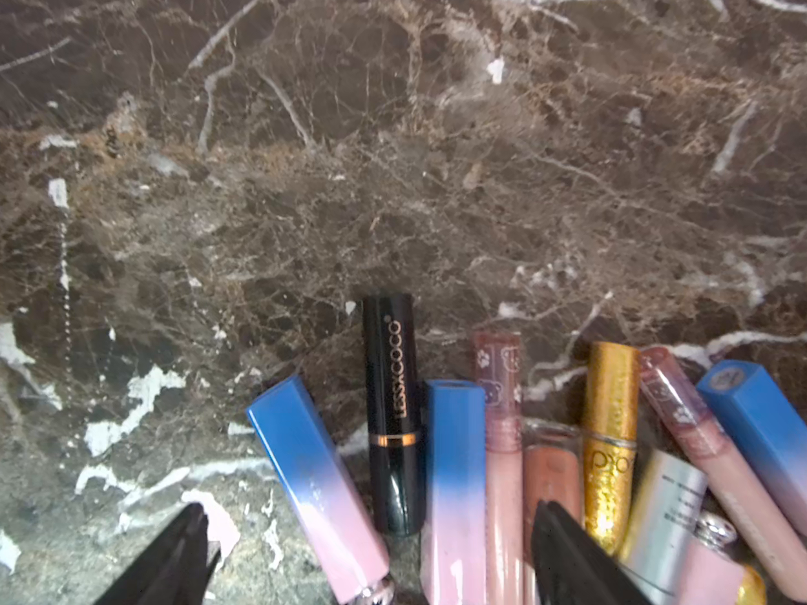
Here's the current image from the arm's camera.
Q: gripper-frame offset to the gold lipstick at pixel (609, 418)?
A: Right 0.093m, then down 0.045m, then forward 0.062m
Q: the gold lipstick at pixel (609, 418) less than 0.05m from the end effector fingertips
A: No
